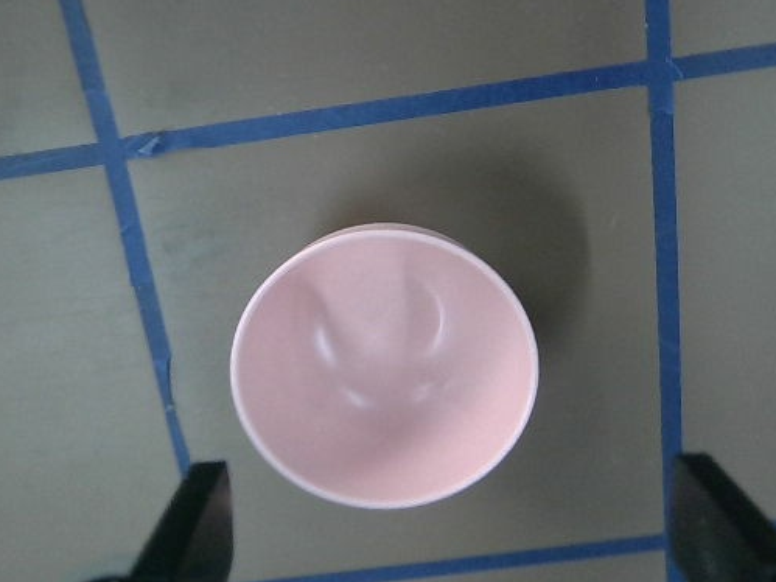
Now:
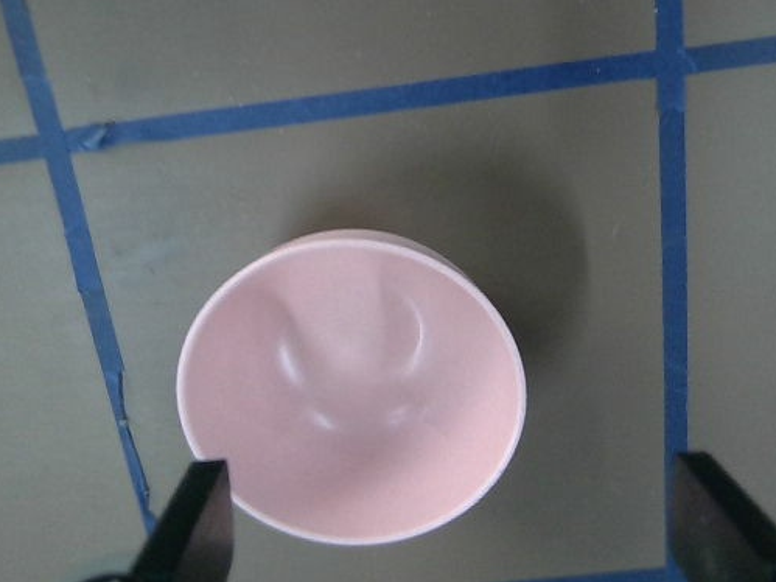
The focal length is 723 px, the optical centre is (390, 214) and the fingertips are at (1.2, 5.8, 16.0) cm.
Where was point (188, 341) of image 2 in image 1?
[240, 328]
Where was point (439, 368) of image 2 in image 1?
[458, 348]
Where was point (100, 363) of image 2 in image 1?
[150, 351]
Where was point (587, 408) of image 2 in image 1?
[590, 384]
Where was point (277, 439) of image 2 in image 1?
[315, 415]
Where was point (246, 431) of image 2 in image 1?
[288, 409]
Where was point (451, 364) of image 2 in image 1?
[469, 344]
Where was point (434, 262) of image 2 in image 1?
[456, 249]
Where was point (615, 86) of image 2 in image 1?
[611, 92]
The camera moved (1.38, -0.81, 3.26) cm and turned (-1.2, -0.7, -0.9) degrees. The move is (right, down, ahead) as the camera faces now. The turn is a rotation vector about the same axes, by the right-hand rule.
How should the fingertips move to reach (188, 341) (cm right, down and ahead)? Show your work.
In image 1: (240, 328)
Lens distortion: small
With the camera's turn undone = (240, 328) rotated by (1.2, 0.7, 0.9) degrees = (248, 310)
Parallax in x = 248 − 188 = 60 px
Pixels from centre = 248 − 390 = -142 px
Depth = (focal length × move right − pixels from centre × move ahead) ÷ parallax = (723 × 1.38 − (-142) × 3.26) ÷ 60 = (997.74 − (-462.92)) ÷ 60 = 1460.66 ÷ 60 = 24.3 cm
Right of the camera = (x − centre x) × depth ÷ focal length = (188 − 390) × 24.3 ÷ 723 = -6.8 cm
Down from the camera = (y − centre y) × depth ÷ focal length = (341 − 214) × 24.3 ÷ 723 = 4.3 cm
Offset = (right, down, depth) − fingertips = (-6.8, 4.3, 24.3) − (1.2, 5.8, 16.0) = (-8.0, -1.5, 8.3) cm
Between the fingers? no
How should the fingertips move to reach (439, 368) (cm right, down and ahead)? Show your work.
In image 1: (458, 348)
Lens distortion: small
With the camera's turn undone = (458, 348) rotated by (1.2, 0.7, 0.9) degrees = (465, 334)
Parallax in y = 334 − 368 = -34 px
Pixels from centre = 334 − 214 = 120 px
Depth = (focal length × move down − pixels from centre × move ahead) ÷ parallax = (723 × (-0.81) − 120 × 3.26) ÷ (-34) = (-585.63 − 391.2) ÷ (-34) = -976.83 ÷ (-34) = 28.7 cm
Right of the camera = (x − centre x) × depth ÷ focal length = (439 − 390) × 28.7 ÷ 723 = 1.9 cm
Down from the camera = (y − centre y) × depth ÷ focal length = (368 − 214) × 28.7 ÷ 723 = 6.1 cm
Offset = (right, down, depth) − fingertips = (1.9, 6.1, 28.7) − (1.2, 5.8, 16.0) = (0.7, 0.3, 12.7) cm
Between the fingers? no
